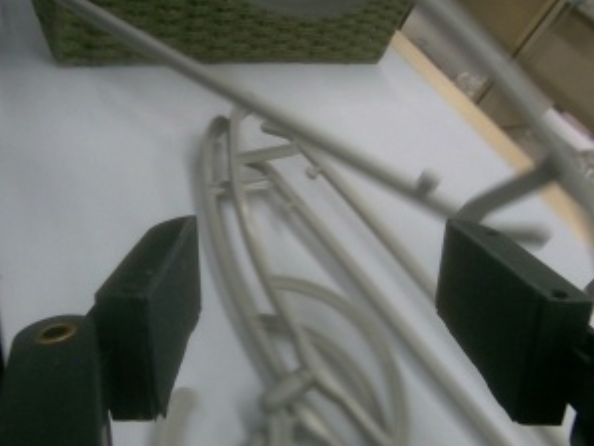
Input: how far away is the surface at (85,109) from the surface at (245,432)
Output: Approximately 0.264 meters.
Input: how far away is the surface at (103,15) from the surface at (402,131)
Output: Approximately 0.306 meters.
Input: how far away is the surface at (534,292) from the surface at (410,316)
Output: Approximately 0.256 meters.
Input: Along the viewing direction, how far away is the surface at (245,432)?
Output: Somewhere near 0.231 meters.
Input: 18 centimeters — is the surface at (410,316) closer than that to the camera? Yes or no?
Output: no
